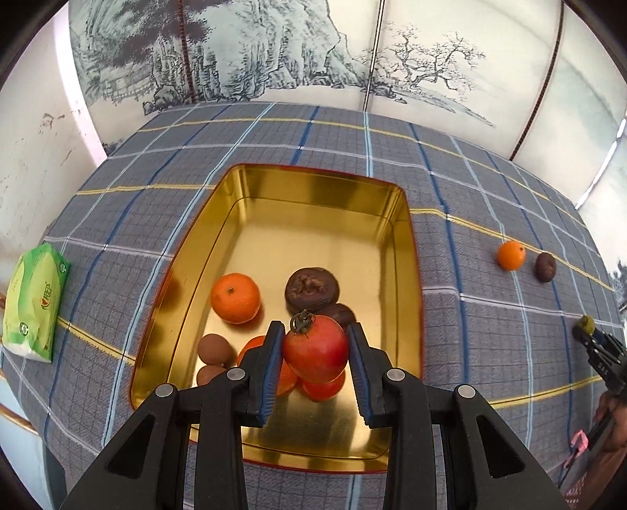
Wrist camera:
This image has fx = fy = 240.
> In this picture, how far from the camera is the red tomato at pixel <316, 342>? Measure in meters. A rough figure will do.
Depth: 0.10 meters.
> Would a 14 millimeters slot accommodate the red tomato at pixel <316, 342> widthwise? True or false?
False
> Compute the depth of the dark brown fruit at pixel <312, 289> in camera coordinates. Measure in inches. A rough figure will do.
7 inches from the camera.
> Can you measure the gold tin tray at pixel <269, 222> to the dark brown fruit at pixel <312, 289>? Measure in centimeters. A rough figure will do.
Looks like 10 centimeters.
